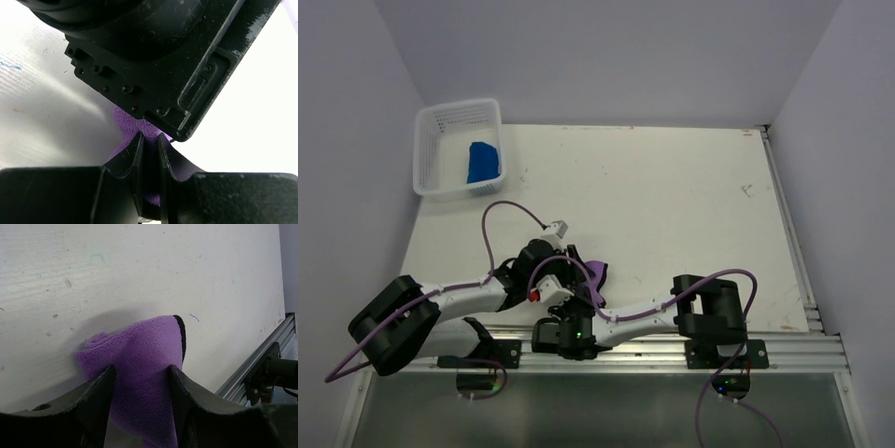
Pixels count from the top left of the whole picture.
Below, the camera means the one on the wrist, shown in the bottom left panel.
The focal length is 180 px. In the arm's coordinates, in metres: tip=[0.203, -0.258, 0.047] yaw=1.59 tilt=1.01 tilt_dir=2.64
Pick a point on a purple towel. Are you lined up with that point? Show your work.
Purple towel: at (144, 360)
Going straight down, the gripper lands at: (142, 367)
Error right in the picture ≈ -0.004 m
Error up in the picture ≈ 0.008 m
Picture right, in the arm's axes = (cos(yaw), sin(yaw)) = (cos(1.59), sin(1.59)) = (-0.019, 1.000)
Picture up, in the arm's axes = (-sin(yaw), cos(yaw)) = (-1.000, -0.019)
Move = error right × picture right + error up × picture up = -0.004 × (-0.019, 1.000) + 0.008 × (-1.000, -0.019) = (-0.008, -0.004) m
Target = tip + move = (0.203, -0.258) + (-0.008, -0.004) = (0.195, -0.262) m
Distance to move = √((-0.008)² + (-0.004)²) = 0.009 m
Lined up (within 0.02 m)? 0.009 < 0.02, so yes
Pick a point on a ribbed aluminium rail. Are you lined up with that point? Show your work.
Ribbed aluminium rail: at (238, 379)
Going straight down, the gripper lands at: (142, 367)
Error right in the picture ≈ 0.265 m
Error up in the picture ≈ -0.059 m
Picture right, in the arm's axes = (cos(yaw), sin(yaw)) = (cos(1.59), sin(1.59)) = (-0.019, 1.000)
Picture up, in the arm's axes = (-sin(yaw), cos(yaw)) = (-1.000, -0.019)
Move = error right × picture right + error up × picture up = 0.265 × (-0.019, 1.000) + (-0.059) × (-1.000, -0.019) = (0.054, 0.266) m
Target = tip + move = (0.203, -0.258) + (0.054, 0.266) = (0.257, 0.008) m
Distance to move = √(0.054² + 0.266²) = 0.271 m
Lined up (within 0.02 m)? 0.271 ≥ 0.02, so no
